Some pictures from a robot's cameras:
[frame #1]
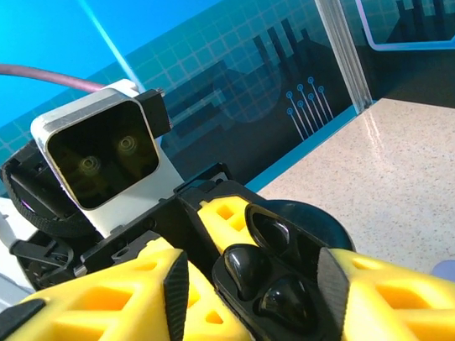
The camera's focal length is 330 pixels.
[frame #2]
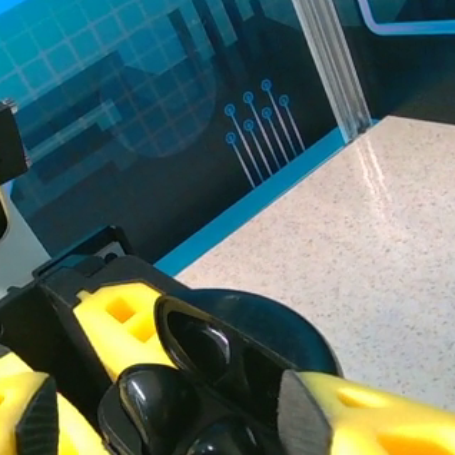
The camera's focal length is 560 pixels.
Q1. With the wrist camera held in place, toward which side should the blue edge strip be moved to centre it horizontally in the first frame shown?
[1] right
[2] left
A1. 2

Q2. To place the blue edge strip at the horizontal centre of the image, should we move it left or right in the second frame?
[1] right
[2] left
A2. 2

